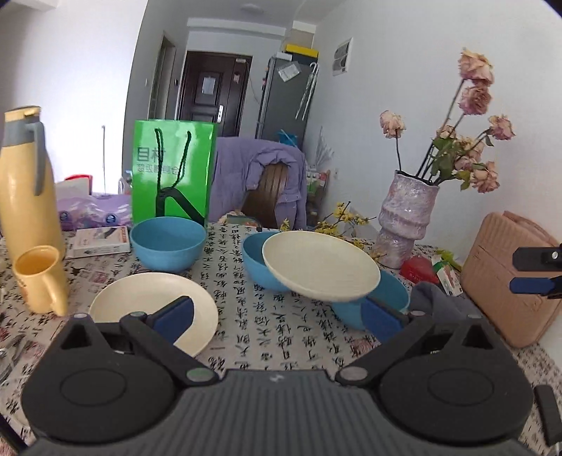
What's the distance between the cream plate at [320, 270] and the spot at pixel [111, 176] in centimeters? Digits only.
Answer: 272.4
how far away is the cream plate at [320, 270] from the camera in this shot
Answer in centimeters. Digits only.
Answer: 41.3
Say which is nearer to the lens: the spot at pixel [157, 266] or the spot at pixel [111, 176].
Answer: spot at pixel [157, 266]
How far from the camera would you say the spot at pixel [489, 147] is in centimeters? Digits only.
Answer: 61.1
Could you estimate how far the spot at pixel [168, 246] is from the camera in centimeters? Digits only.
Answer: 50.3
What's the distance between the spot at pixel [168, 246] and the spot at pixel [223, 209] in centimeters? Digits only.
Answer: 64.9
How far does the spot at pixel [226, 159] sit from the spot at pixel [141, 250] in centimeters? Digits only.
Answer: 81.0
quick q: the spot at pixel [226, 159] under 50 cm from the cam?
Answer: no
